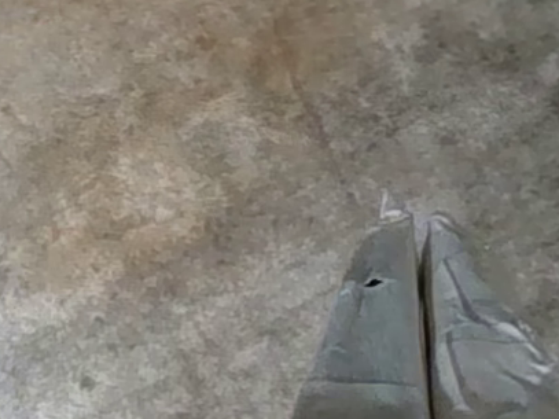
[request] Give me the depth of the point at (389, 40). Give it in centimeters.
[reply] 48.9 cm
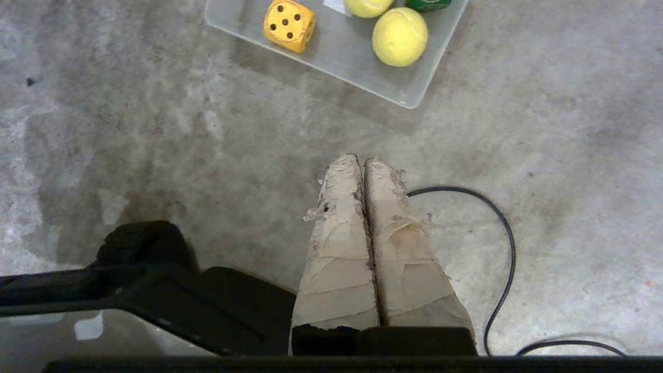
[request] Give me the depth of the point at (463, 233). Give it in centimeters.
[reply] 49.7 cm
